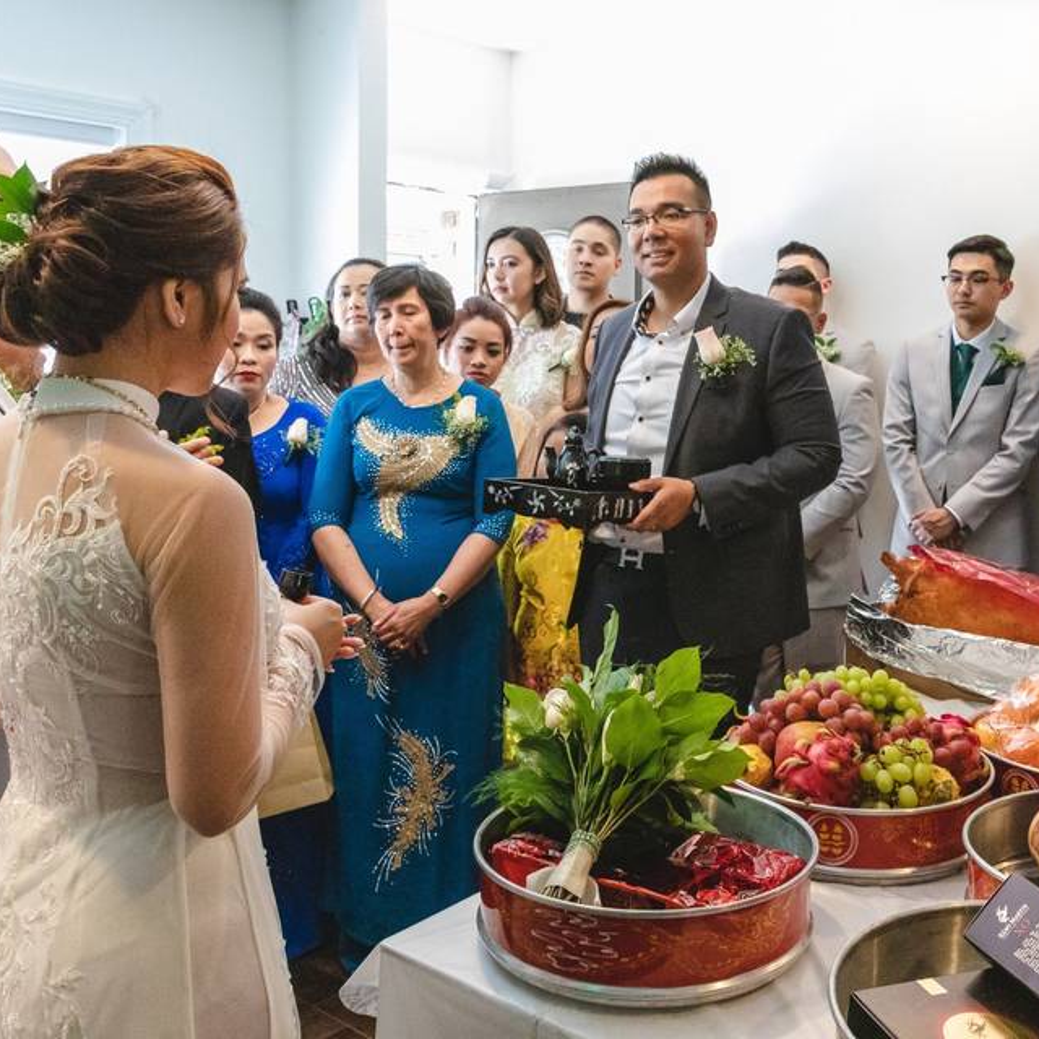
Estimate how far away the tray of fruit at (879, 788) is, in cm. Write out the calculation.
Edge pixels: (743, 777), (994, 777)
Physical size: about 30.1 cm
Size in the image = 994 - 743 = 251 px
Focal length: about 1120 px
Depth = focal length * physical size / size in the image = 1120 * 30.1 / 251 = 134.3 cm
